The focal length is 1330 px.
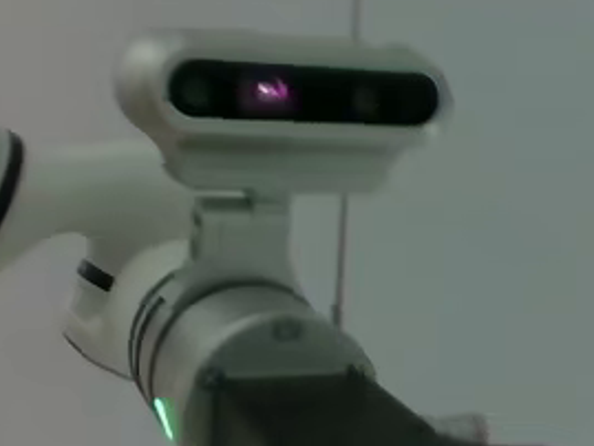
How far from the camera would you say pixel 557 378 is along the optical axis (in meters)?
0.738

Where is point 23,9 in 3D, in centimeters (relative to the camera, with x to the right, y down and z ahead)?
(-13.7, -10.8, 70.9)

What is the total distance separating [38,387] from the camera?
0.724m

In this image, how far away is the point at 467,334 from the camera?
73.3 cm

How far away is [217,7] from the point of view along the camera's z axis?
0.714 m

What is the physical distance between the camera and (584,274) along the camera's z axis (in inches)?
28.91

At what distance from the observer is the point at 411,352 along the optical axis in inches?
28.84

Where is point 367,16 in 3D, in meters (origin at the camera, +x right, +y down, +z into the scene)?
(0.038, -0.110, 0.718)

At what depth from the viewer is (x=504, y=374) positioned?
0.736 meters

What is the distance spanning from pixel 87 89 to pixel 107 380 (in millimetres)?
153

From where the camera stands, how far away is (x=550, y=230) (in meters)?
0.732

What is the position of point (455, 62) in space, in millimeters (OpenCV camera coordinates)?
(86, -87, 723)

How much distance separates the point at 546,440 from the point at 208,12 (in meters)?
0.299

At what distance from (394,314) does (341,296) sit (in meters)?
0.031

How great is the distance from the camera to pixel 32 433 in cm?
72.6
